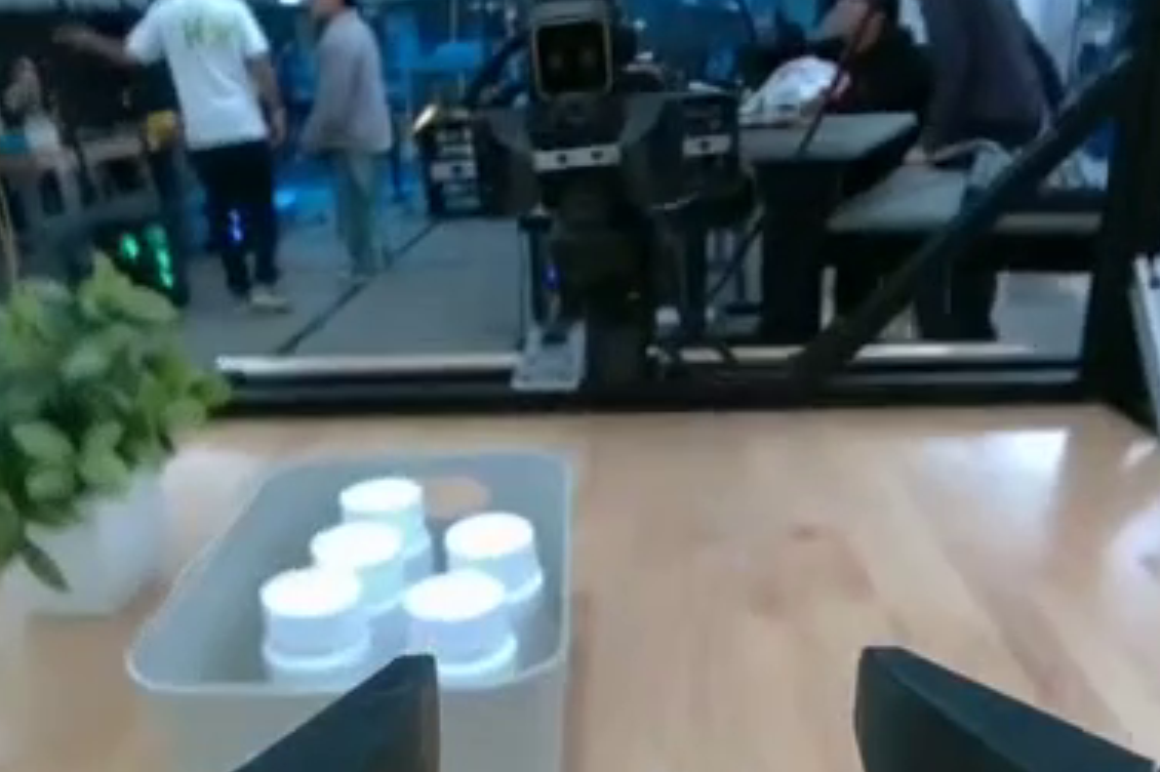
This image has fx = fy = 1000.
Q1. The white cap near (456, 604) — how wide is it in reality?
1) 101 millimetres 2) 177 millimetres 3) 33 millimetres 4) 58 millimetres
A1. 3

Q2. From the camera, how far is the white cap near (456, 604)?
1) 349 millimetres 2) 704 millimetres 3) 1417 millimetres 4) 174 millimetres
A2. 1

